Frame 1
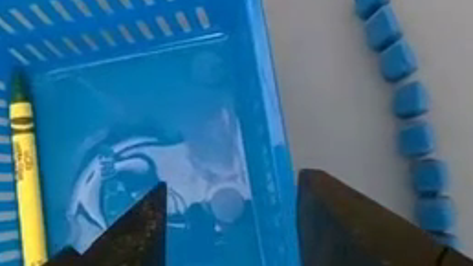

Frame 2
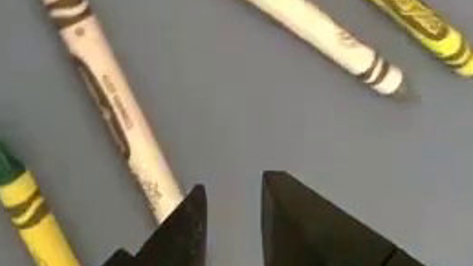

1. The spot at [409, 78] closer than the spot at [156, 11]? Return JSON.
{"result": false}
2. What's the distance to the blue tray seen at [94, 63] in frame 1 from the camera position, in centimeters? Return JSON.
{"result_cm": 22.0}
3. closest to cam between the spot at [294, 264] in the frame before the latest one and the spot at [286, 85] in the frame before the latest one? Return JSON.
{"result": "spot at [294, 264] in the frame before the latest one"}
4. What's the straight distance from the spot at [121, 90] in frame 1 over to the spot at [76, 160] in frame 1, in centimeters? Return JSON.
{"result_cm": 3.1}
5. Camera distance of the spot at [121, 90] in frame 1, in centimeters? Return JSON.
{"result_cm": 21.9}
